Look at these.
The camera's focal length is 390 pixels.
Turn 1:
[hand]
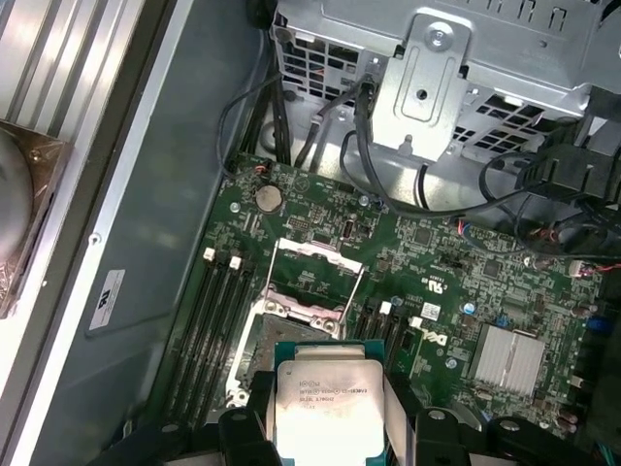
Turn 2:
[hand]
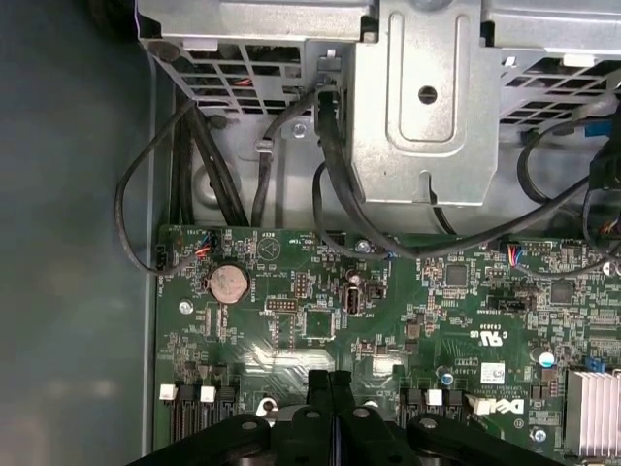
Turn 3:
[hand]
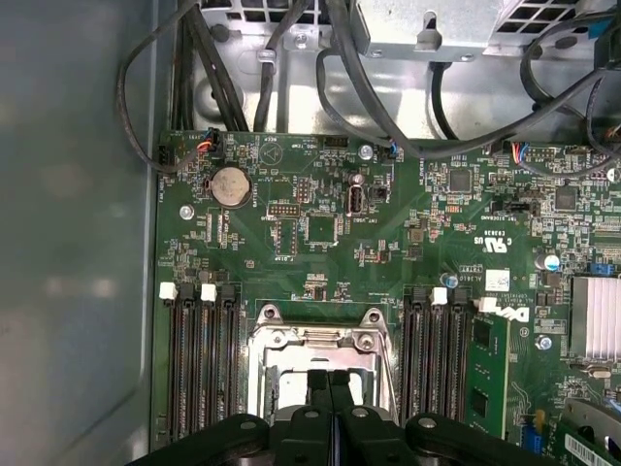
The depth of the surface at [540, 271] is twenty-one centimetres.
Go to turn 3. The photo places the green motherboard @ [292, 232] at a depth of twenty-one centimetres.
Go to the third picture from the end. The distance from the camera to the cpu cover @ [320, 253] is twenty-nine centimetres.
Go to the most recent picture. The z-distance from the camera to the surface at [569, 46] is twenty-two centimetres.
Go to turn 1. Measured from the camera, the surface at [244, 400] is twenty-nine centimetres away.
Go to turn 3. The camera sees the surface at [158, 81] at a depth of twenty centimetres.
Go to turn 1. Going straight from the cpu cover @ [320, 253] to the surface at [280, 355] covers fourteen centimetres.
